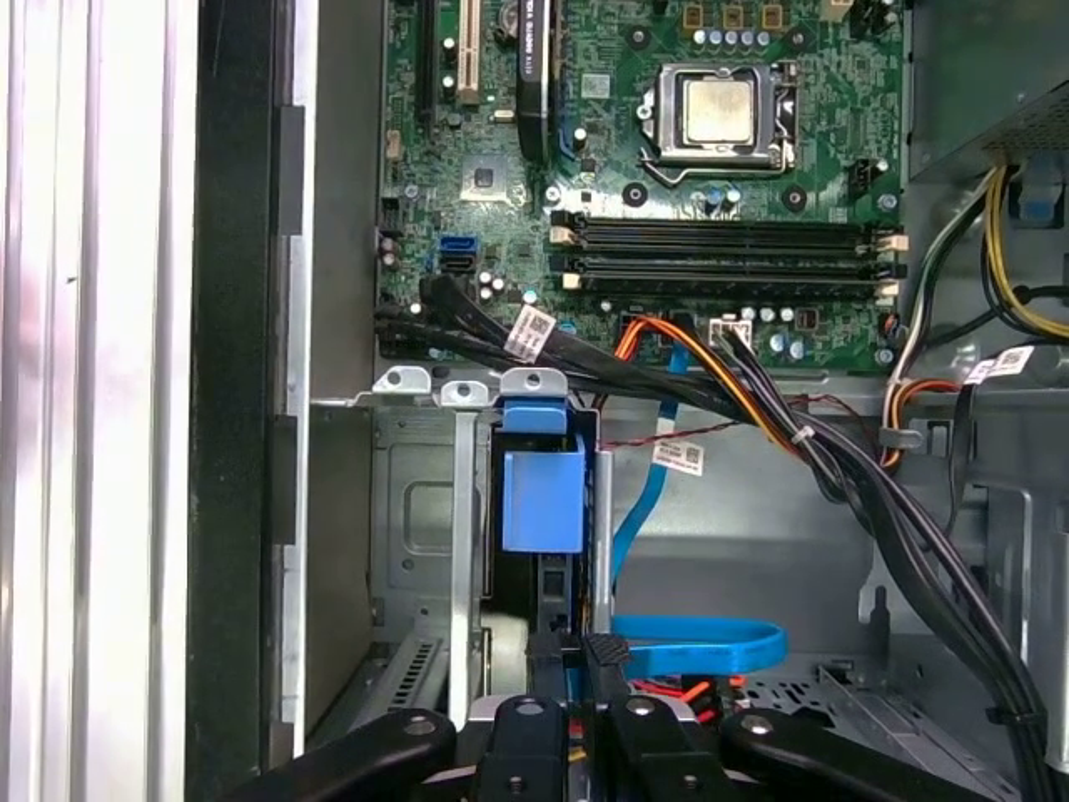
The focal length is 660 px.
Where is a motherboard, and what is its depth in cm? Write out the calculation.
Pixel: (607, 162)
Opposite edges: (381, 187), (899, 187)
Span in pixels = 899 - 381 = 518 px
Actual span ≈ 24.7 cm
Distance = focal length × actual span / span in pixels = 660 × 24.7 / 518 = 31.5 cm
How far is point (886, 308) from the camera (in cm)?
31.3
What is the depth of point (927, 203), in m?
0.322
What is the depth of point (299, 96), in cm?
16.4
